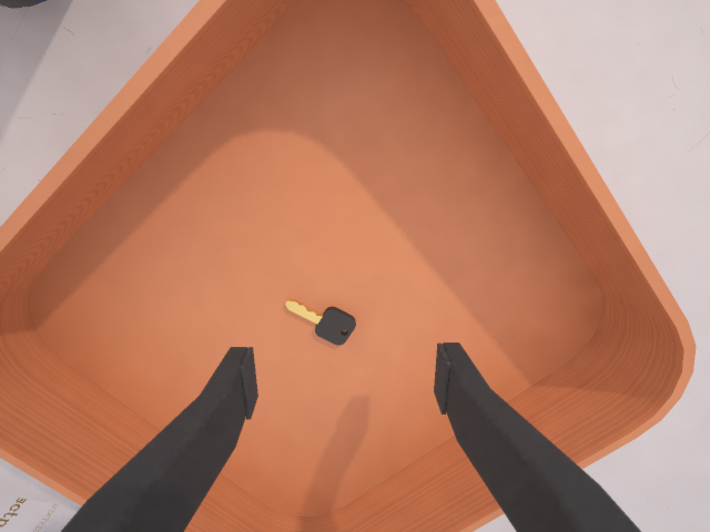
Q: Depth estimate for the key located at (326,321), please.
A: 0.198 m
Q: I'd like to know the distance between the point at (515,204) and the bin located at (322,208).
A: 0.093 m
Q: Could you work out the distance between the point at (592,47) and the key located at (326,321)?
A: 0.174 m
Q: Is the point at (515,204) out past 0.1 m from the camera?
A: yes
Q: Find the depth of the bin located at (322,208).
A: 0.180 m
